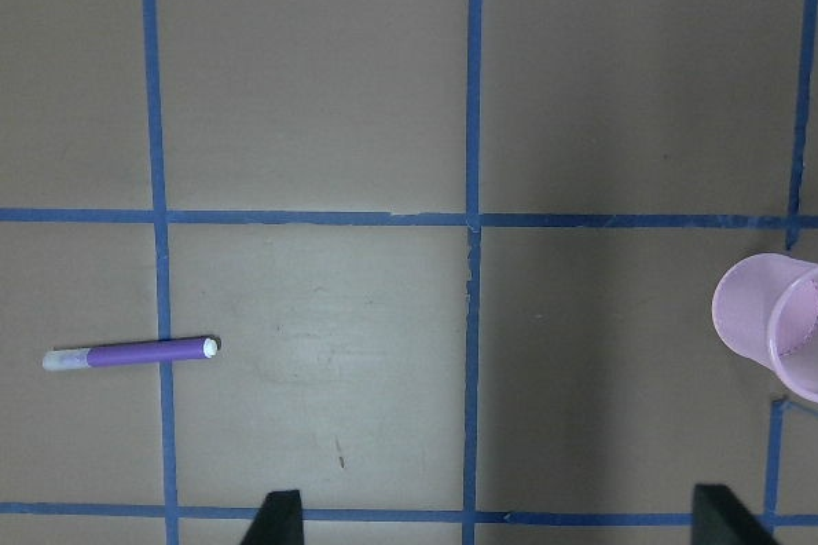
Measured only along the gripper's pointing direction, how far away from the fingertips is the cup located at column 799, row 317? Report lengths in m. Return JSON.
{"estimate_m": 0.327}
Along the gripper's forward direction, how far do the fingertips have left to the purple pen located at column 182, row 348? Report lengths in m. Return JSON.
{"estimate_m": 0.326}
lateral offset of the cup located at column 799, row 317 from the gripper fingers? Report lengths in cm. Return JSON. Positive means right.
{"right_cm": 26.1}
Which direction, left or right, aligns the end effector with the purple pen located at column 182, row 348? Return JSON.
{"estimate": "left"}
